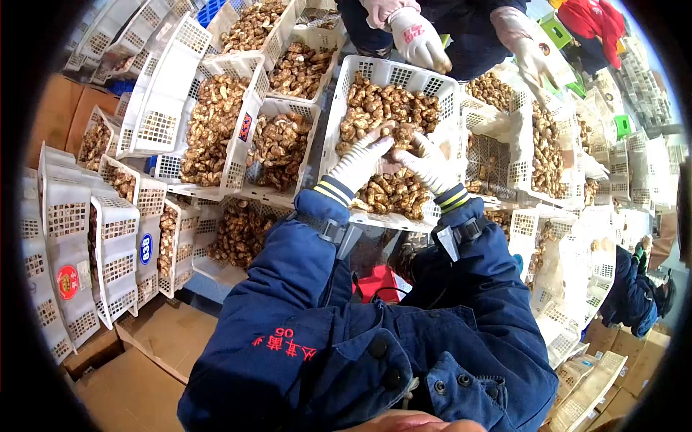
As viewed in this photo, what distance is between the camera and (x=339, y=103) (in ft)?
1.838

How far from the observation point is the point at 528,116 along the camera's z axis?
22.95 inches

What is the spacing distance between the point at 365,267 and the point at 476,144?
0.753m

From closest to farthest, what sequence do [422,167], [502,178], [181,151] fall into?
[422,167] → [181,151] → [502,178]

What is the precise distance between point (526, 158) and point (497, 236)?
52.3 centimetres

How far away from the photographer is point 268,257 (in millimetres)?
310

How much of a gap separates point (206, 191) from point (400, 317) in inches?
23.96

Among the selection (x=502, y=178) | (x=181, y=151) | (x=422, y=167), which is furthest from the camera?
(x=502, y=178)

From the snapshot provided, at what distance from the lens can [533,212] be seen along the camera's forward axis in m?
0.603

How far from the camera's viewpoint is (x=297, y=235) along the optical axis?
0.321m

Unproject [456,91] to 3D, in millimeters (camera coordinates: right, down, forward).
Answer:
(303, -376, 557)

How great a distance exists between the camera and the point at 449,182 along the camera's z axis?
1.198 feet

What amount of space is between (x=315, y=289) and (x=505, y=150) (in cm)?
109.3

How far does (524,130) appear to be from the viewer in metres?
0.610

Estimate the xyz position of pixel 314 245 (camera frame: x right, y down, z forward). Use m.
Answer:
(-0.066, 0.049, 0.333)

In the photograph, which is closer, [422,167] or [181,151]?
[422,167]

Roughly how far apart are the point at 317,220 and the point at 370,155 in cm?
14.1

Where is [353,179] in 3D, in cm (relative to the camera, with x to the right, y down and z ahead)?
(-0.8, -5.9, 37.6)

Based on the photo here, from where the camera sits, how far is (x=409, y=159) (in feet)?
1.238

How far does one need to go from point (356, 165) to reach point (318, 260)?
16.7 centimetres

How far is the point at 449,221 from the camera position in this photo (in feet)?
1.187
